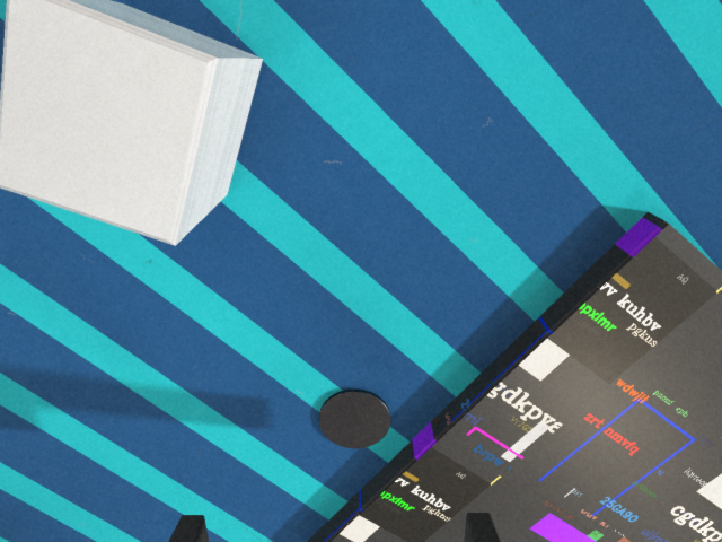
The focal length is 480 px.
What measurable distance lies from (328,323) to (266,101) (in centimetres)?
7.0

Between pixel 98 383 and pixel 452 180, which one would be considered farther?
pixel 98 383

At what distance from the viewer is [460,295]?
0.504 ft

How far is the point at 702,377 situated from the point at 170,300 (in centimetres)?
17.2

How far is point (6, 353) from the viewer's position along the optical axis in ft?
0.54

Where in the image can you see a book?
[578, 418]

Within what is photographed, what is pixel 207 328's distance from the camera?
15.9 centimetres

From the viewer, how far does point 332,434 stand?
17.4cm

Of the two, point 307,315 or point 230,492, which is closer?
point 307,315

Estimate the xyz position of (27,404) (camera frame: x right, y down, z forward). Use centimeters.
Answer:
(-11.9, 4.8, 17.2)

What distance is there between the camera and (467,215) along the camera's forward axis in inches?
5.63

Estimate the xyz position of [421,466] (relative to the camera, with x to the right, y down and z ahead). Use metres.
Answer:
(0.021, 0.069, 0.170)

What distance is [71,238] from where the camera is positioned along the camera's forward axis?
147 millimetres

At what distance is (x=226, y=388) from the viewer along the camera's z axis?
0.553 ft

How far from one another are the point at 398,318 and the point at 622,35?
0.10m

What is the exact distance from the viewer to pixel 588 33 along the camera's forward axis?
12.3 cm

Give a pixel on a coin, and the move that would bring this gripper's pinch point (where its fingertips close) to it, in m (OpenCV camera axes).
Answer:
[354, 418], offset (0.005, -0.022, 0.032)

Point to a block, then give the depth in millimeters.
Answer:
(120, 114), 89 millimeters

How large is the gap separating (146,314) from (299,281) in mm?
52
